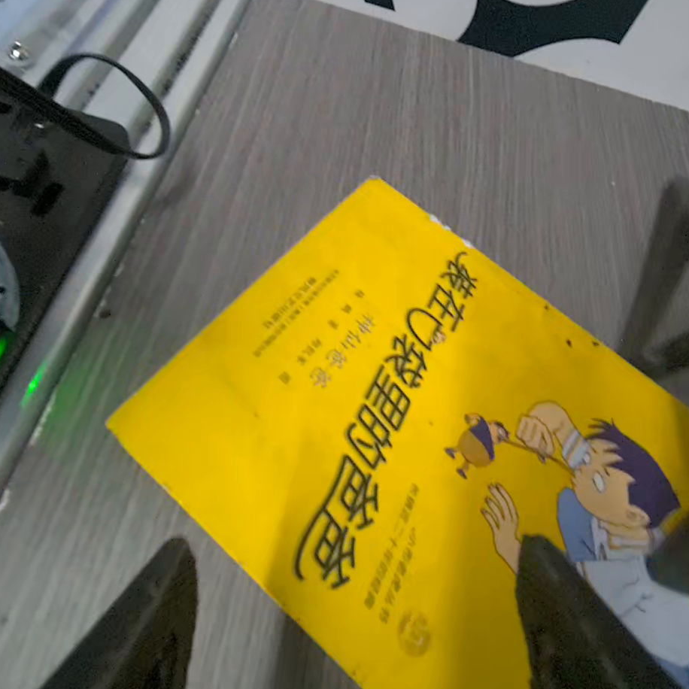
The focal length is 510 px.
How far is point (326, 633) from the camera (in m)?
0.148
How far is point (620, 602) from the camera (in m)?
0.168
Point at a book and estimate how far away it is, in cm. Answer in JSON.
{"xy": [390, 419], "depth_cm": 18.5}
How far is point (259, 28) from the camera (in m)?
0.290
